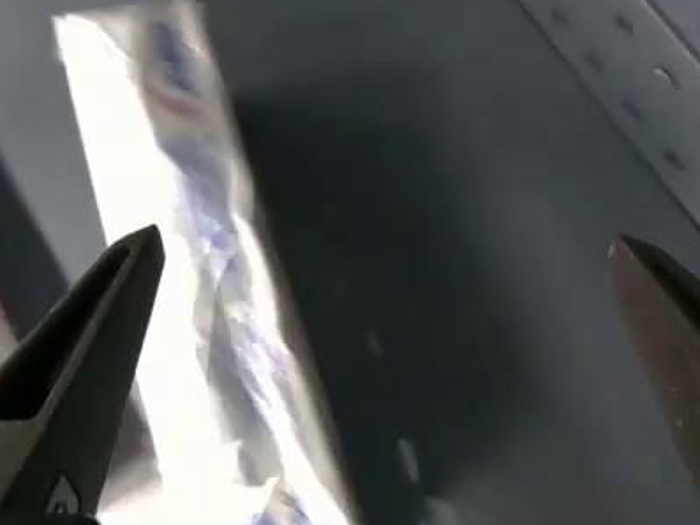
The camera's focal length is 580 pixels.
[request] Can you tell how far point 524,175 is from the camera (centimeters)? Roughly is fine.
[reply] 23 cm
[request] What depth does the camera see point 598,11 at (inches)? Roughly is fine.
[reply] 8 in
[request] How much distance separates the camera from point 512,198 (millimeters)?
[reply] 225 mm
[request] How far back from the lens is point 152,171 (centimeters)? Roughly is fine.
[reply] 16 cm
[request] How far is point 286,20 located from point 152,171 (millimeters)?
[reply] 114 mm
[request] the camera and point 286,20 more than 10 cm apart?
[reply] yes
